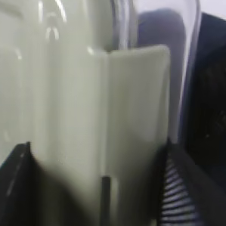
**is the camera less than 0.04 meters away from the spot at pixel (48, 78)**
nope

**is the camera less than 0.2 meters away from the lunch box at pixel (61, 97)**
yep

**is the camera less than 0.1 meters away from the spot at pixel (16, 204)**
yep

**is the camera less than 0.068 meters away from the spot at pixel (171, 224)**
nope

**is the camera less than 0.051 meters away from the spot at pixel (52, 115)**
nope

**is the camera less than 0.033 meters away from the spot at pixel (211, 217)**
nope

